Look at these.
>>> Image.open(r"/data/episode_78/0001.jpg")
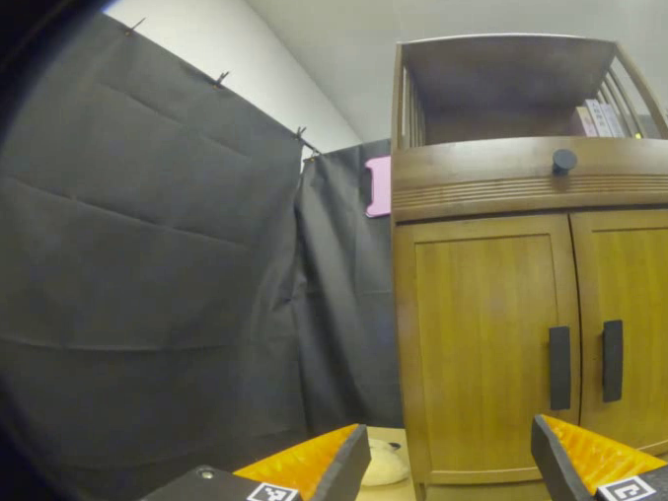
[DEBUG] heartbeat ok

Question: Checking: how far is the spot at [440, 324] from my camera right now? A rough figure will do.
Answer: about 11 inches

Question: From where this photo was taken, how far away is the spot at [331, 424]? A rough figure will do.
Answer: about 40 inches

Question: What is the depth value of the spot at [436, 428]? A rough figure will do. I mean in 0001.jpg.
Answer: about 10 inches

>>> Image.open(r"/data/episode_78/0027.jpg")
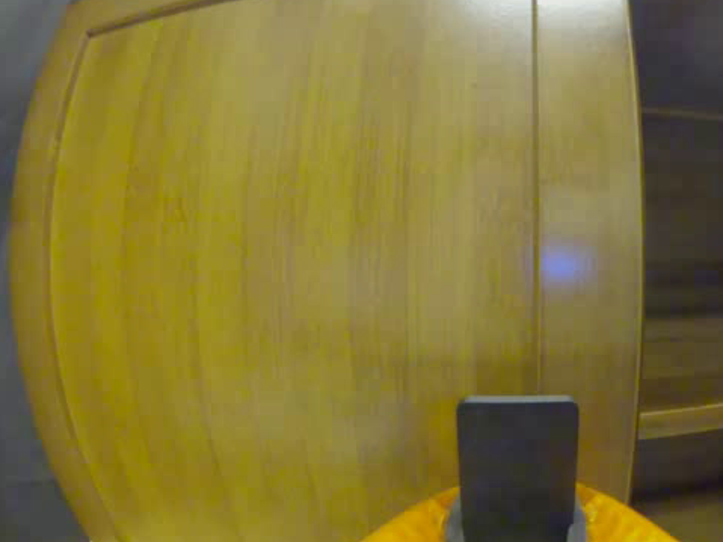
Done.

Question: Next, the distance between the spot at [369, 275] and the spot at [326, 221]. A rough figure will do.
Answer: about 1 inch

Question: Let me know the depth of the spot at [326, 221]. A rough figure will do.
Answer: about 7 inches

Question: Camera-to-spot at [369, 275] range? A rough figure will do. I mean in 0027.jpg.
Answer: about 7 inches

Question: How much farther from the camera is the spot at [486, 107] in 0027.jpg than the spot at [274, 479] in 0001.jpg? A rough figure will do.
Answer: 3 inches

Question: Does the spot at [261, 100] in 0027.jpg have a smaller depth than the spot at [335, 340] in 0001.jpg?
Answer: yes

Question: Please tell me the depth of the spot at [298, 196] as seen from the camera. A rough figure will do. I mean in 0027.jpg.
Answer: about 7 inches

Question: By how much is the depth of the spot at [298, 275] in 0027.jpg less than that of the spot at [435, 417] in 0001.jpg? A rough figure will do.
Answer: 3 inches

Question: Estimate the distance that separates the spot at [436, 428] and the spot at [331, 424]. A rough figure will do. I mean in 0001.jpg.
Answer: about 37 inches

